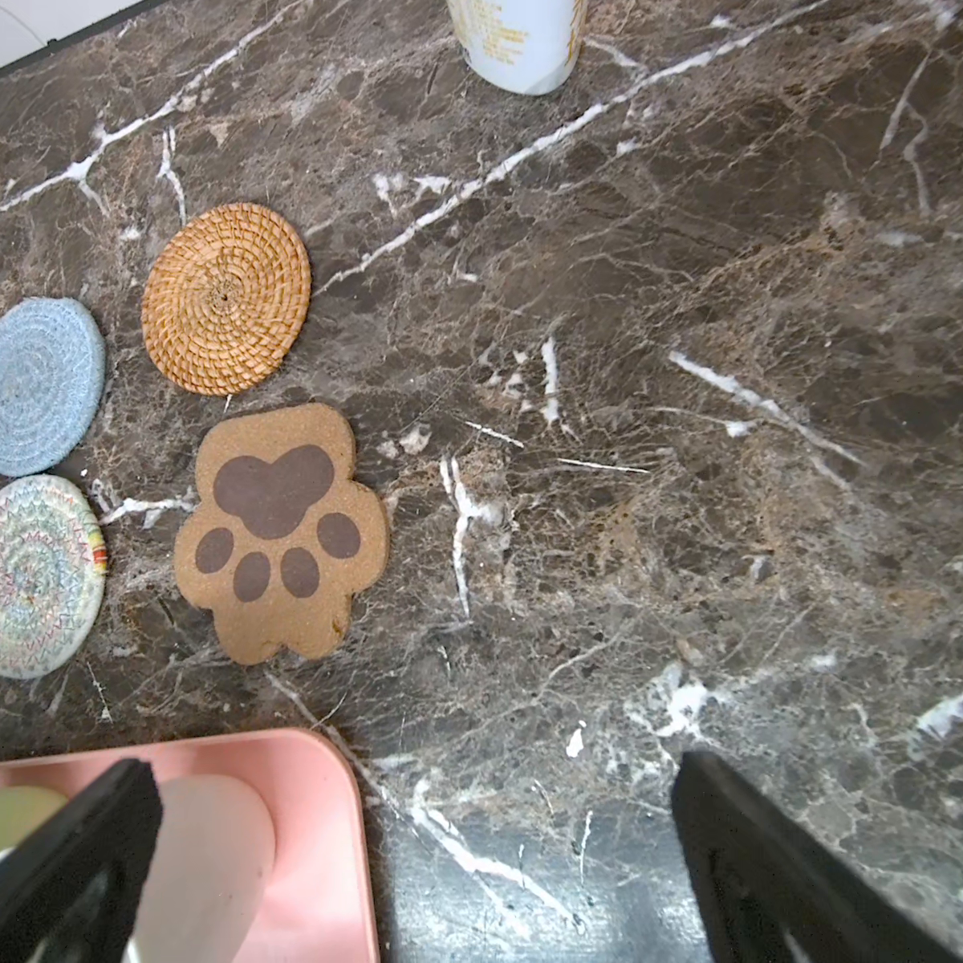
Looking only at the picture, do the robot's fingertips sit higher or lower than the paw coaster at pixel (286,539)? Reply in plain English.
In the picture, the robot's fingertips appear lower than the paw coaster at pixel (286,539).
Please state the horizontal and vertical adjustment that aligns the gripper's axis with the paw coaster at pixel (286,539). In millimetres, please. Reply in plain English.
The in-plane displacement from the gripper axis to the paw coaster at pixel (286,539) amounts to 67 millimetres to the left and 60 millimetres down.
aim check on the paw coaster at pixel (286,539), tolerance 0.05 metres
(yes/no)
no
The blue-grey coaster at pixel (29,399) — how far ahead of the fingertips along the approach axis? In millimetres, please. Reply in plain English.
Measured along the approach axis, the fingertips are short of the blue-grey coaster at pixel (29,399) by 250 millimetres.
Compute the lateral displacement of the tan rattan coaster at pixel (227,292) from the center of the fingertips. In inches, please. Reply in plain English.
The sideways correction needed to align the end effector with the tan rattan coaster at pixel (227,292) is 4.3 inches to the left.
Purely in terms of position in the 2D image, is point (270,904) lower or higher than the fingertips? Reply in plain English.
In the 2D image, point (270,904) appears lower than the fingertips.
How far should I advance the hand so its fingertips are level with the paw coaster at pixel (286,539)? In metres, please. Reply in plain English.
The forward offset of the paw coaster at pixel (286,539) from the gripper's fingertips along the tool axis is 0.169 metres.
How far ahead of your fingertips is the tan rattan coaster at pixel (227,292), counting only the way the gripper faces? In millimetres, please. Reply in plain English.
The axial distance from the jaws to the tan rattan coaster at pixel (227,292) is 255 millimetres.
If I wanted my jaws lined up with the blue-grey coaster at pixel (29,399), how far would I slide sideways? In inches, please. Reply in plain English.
For the fingers to line up with the blue-grey coaster at pixel (29,399), the hand should shift 9.4 inches to the left.
